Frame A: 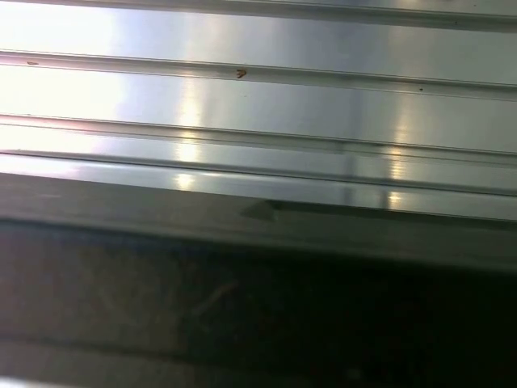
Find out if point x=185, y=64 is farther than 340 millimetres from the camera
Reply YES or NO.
NO
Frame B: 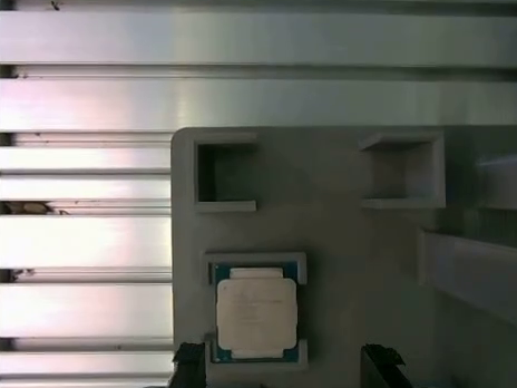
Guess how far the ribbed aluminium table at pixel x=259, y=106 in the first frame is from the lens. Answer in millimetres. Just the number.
200
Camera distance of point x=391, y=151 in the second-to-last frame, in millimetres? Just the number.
198
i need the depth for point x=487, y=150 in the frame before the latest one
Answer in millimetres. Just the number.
193
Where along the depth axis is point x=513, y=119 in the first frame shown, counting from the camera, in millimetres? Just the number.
191
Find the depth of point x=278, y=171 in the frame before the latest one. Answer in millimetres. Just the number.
202
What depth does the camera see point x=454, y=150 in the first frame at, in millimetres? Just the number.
196
